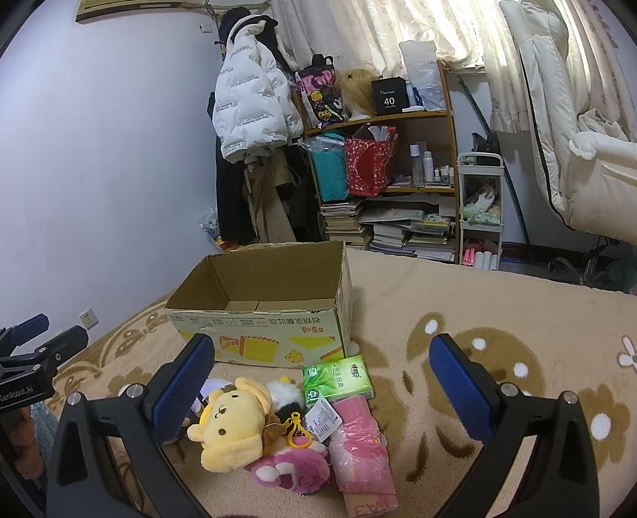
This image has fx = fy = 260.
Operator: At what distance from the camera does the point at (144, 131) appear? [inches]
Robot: The point at (144, 131) sits about 40.0 in away.
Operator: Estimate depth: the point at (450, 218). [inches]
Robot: About 41.3 in.
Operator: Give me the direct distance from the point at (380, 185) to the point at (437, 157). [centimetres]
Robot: Roughly 35.5 cm in a straight line.
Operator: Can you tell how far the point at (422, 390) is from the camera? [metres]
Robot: Looks like 0.249 m.
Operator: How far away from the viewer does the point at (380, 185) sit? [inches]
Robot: It's 41.3 in away.
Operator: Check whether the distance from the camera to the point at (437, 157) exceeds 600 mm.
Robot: yes
